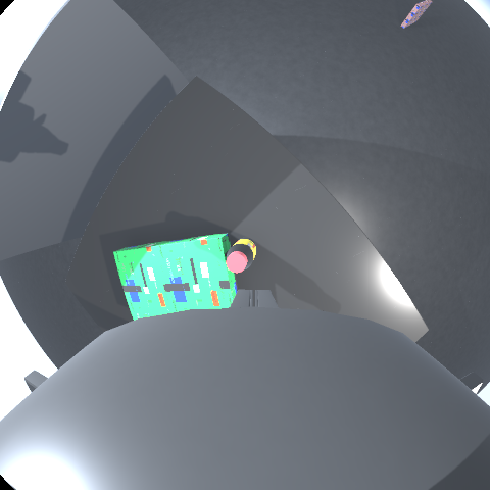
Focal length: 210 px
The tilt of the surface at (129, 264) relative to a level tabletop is 0°.
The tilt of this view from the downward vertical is 15°.
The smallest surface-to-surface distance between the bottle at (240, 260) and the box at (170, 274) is 0.7 centimeters.
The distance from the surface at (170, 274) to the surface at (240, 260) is 15.6 centimeters.
